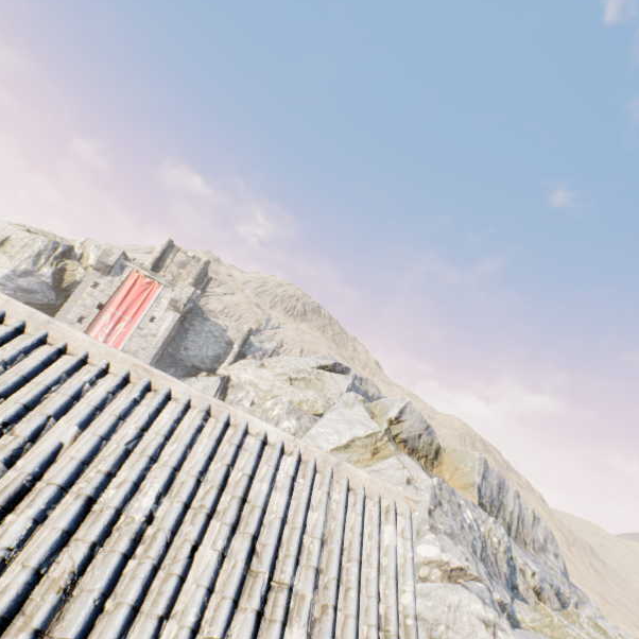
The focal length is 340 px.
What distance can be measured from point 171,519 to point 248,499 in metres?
0.61

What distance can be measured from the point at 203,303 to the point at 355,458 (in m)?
60.4

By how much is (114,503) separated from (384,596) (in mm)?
2203

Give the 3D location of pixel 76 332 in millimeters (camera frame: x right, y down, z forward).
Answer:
(-2147, 125, 3003)

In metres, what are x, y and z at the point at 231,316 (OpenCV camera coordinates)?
(-19.10, -0.40, 74.02)

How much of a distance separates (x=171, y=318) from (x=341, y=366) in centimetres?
1933

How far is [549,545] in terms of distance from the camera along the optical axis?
2685 centimetres

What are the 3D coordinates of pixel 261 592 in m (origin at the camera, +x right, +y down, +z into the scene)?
(-0.39, 1.86, 2.26)

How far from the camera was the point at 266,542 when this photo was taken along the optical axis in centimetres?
253

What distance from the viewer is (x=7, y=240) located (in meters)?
33.5

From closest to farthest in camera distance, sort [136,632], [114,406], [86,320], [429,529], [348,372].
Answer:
1. [136,632]
2. [114,406]
3. [429,529]
4. [86,320]
5. [348,372]

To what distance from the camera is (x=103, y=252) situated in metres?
32.4

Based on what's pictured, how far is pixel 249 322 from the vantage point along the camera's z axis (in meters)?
75.2

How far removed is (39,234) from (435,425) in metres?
75.3

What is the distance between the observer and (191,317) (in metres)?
36.4

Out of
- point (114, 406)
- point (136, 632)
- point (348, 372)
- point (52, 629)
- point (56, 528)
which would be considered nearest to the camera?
point (52, 629)

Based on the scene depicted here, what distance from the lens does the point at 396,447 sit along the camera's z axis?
23.4 metres

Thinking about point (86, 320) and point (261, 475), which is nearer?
point (261, 475)

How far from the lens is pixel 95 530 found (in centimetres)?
210

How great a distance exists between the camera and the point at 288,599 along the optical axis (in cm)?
232

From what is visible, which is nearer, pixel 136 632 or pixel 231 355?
pixel 136 632

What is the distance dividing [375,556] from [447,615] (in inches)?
411

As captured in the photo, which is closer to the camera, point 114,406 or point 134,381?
point 114,406
